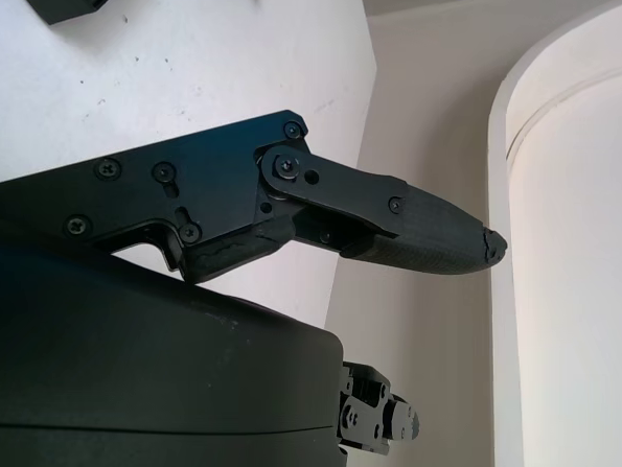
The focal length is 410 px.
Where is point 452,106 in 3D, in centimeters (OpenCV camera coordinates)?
(38.1, -34.5, 110.2)

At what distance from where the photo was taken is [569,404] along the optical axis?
682mm

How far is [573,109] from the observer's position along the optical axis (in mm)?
978

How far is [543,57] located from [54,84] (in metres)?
0.988

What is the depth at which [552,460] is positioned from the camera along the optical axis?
65.4cm

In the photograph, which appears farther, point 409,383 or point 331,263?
point 409,383

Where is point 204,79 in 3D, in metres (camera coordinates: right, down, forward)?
(-0.092, -0.133, 0.355)

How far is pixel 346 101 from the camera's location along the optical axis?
2.345 feet

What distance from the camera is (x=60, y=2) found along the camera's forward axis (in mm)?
213

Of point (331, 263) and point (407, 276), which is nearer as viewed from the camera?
point (331, 263)

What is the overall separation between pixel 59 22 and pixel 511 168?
0.940m

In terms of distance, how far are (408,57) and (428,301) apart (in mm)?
792

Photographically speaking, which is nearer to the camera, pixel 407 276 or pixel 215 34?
pixel 215 34

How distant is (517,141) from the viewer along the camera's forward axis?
0.967 meters

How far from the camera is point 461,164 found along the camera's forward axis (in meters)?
0.999

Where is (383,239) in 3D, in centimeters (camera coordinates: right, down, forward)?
(1.7, 0.1, 9.7)

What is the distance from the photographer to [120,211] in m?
0.074

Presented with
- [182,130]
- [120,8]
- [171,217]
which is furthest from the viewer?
[182,130]

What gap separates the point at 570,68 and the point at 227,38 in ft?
3.034

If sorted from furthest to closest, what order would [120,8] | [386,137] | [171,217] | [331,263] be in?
[386,137]
[331,263]
[120,8]
[171,217]

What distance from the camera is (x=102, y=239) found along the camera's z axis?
2.85 inches

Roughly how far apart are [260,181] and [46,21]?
0.724 feet

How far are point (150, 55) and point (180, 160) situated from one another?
263 mm
